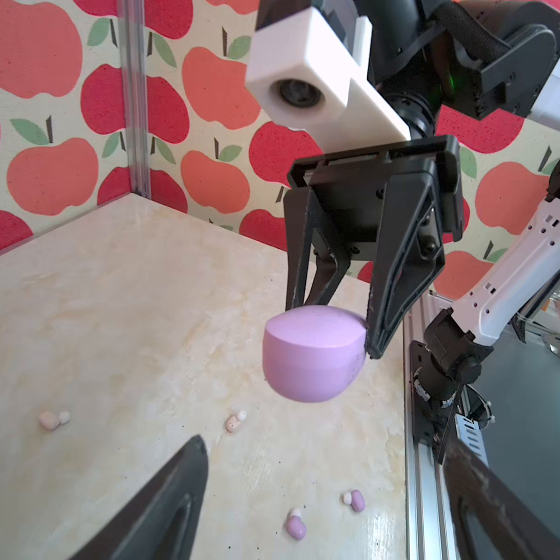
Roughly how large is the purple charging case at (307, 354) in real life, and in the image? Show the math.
Physical size ≈ 4.1 cm
Endpoints: (262, 354), (366, 354)
Size in the image = 366 − 262 = 104 px
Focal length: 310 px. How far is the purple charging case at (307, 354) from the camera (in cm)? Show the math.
Distance from the camera = focal length × physical size ÷ size in the image = 310 × 4.1 ÷ 104 = 12.2 cm
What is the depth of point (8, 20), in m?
0.472
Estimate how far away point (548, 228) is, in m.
0.382
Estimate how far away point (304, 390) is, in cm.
11.9
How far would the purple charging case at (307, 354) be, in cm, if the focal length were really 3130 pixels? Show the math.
Distance from the camera = focal length × physical size ÷ size in the image = 3130 × 4.1 ÷ 104 = 123.4 cm
